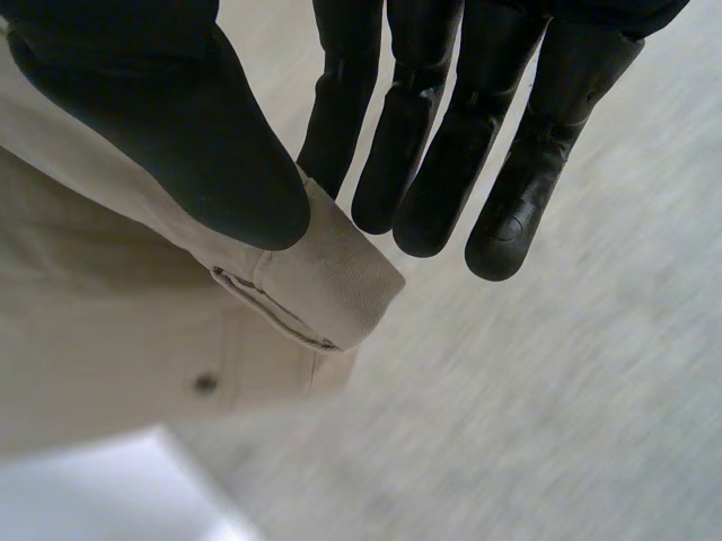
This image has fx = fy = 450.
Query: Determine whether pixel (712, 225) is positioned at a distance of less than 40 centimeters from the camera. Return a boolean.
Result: False
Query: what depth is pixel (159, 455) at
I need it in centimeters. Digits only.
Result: 61.2
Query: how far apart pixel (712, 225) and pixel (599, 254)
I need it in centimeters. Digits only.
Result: 15.5
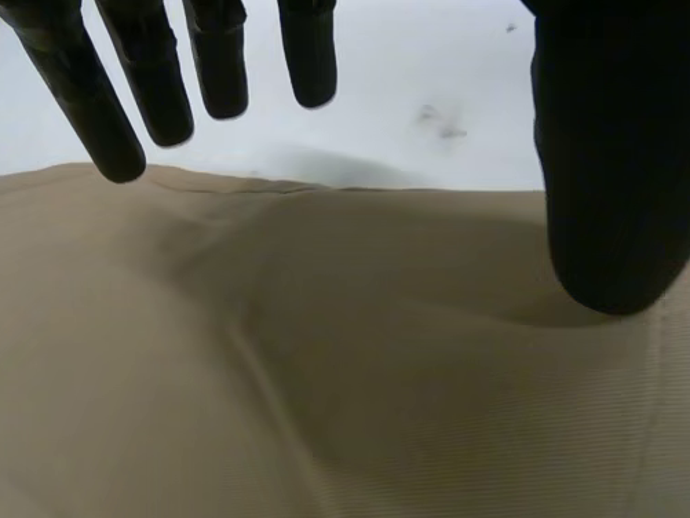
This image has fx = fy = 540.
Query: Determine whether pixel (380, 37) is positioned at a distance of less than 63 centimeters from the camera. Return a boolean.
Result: True
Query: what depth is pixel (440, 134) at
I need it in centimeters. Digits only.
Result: 26.1
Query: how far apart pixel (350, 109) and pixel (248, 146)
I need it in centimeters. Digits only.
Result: 5.7
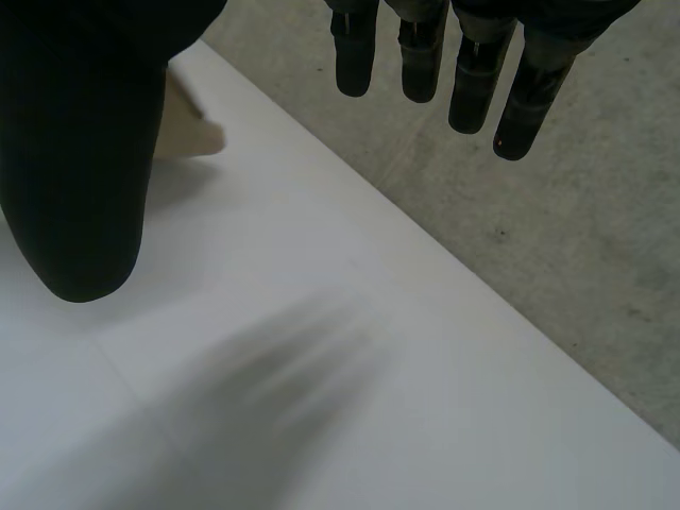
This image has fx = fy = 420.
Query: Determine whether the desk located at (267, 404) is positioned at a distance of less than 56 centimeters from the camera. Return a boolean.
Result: True
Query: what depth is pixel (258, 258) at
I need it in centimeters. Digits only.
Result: 46.1
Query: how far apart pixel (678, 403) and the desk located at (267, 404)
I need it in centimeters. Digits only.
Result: 56.7
